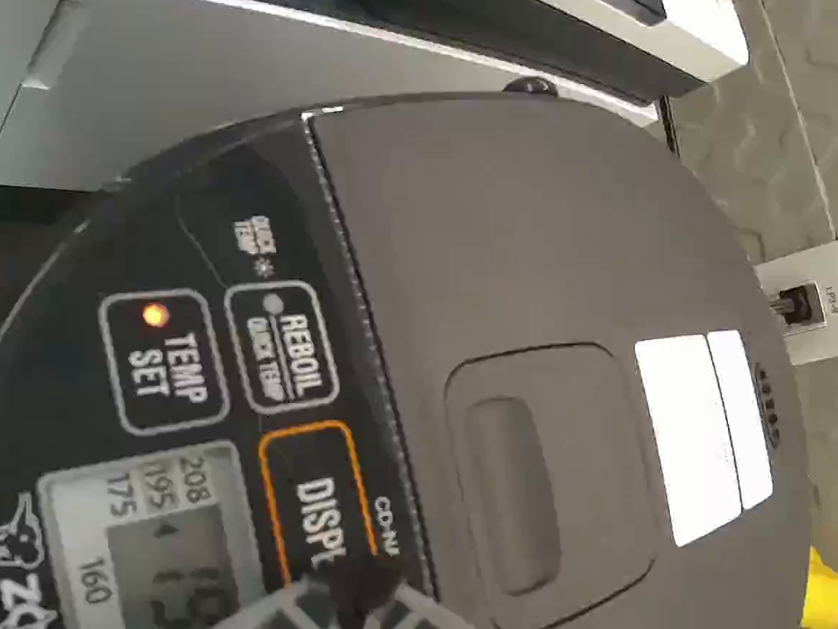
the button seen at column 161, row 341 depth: 10.8 cm
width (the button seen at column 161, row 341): 1.7 cm
